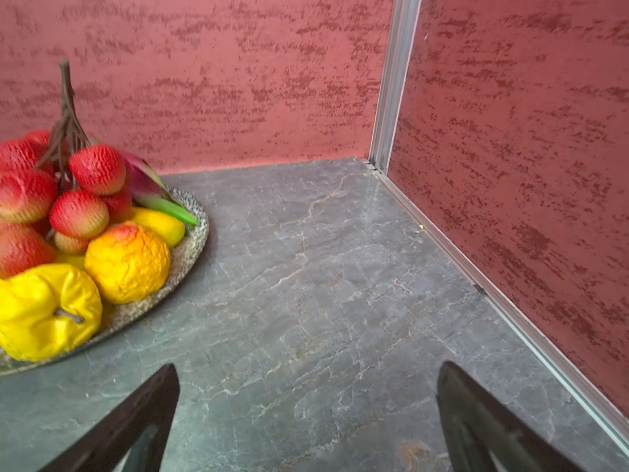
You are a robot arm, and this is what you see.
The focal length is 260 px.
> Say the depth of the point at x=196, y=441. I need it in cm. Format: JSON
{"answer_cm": 17.9}
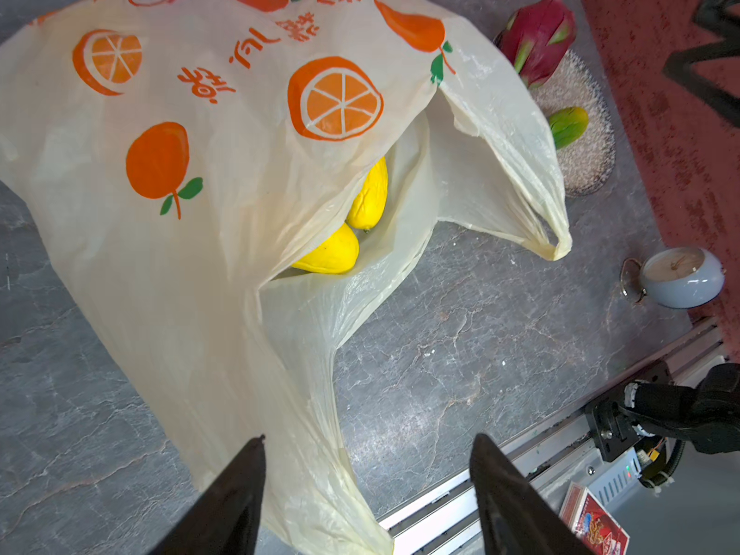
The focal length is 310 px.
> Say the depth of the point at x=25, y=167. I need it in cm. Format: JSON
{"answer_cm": 16.7}
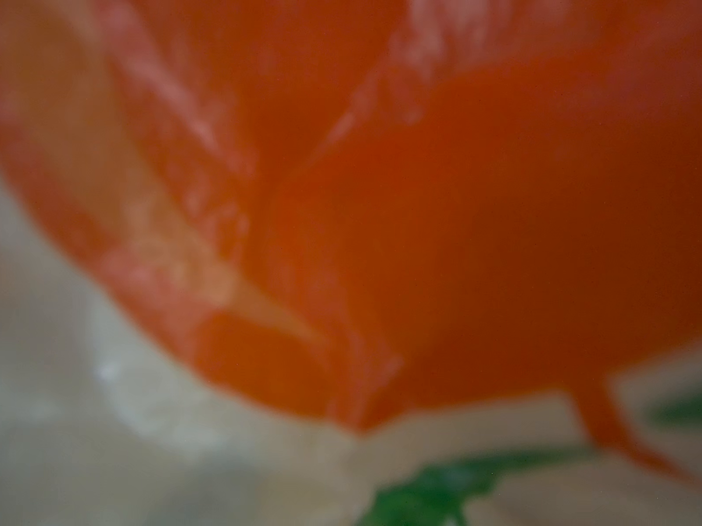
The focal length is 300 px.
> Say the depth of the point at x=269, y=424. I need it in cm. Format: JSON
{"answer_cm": 10.8}
